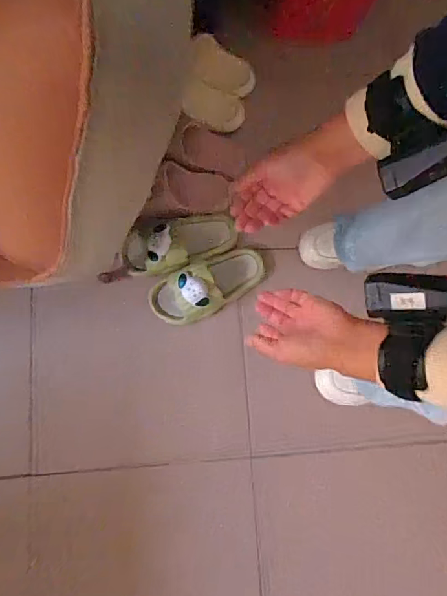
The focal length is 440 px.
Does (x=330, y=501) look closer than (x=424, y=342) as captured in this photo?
No

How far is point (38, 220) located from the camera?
1.553 feet

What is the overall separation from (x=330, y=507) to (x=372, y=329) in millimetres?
589

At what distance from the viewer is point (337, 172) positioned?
0.425m

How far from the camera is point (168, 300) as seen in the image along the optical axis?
854 mm

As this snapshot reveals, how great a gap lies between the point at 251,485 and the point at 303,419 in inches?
6.60

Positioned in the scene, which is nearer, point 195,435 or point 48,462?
point 48,462

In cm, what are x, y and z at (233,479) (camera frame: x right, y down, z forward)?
(1.8, 35.0, 86.2)

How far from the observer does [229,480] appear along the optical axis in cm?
86.1

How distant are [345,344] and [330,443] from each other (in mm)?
566

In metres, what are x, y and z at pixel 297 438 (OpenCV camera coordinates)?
(0.147, 0.280, 0.893)

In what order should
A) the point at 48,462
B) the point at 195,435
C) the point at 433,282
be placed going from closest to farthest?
the point at 433,282
the point at 48,462
the point at 195,435

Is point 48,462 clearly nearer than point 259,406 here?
Yes

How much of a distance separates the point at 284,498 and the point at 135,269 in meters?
0.520

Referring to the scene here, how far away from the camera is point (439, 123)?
0.351 meters

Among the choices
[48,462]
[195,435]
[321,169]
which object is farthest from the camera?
[195,435]

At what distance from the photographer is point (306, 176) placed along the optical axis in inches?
17.28

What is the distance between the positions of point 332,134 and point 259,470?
669mm

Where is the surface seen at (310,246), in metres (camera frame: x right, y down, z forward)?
(0.173, -0.103, 0.884)

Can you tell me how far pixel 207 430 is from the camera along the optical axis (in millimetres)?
918

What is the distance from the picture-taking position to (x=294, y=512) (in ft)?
2.739

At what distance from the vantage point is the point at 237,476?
0.864 metres

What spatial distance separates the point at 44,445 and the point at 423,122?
0.822 metres
